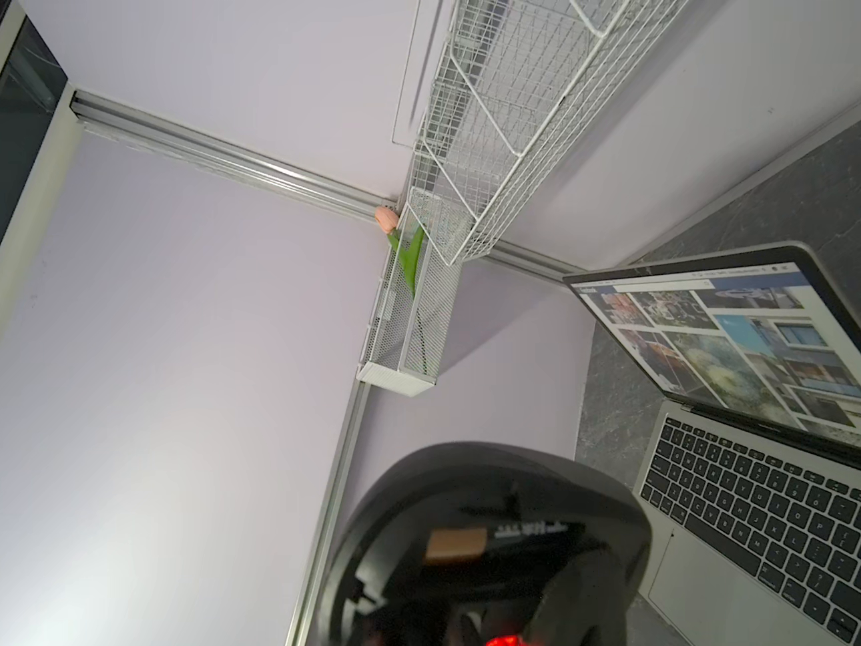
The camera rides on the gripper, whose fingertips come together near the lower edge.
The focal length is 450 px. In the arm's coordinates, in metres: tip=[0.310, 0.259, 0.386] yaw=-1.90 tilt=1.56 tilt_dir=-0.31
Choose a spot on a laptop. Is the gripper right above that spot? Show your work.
Laptop: at (808, 493)
Spot straight below the gripper: (412, 645)
Error right in the image ≈ -0.055 m, ignoring height (the point only appears right of the landing spot because of the viewpoint)
Error up in the image ≈ 0.240 m
Image right, in the arm's axes = (cos(yaw), sin(yaw)) = (cos(-1.90), sin(-1.90)) = (-0.323, -0.946)
Image up, in the arm's axes = (-sin(yaw), cos(yaw)) = (0.946, -0.323)
Move = error right * image right + error up * image up = -0.055 * (-0.323, -0.946) + 0.240 * (0.946, -0.323) = (0.245, -0.025) m
Goal = tip + move = (0.310, 0.259) + (0.245, -0.025) = (0.555, 0.234) m
Distance to move = sqrt(0.245^2 + (-0.025)^2) = 0.246 m
Lined up (within 0.02 m)? 0.246 >= 0.02, so no
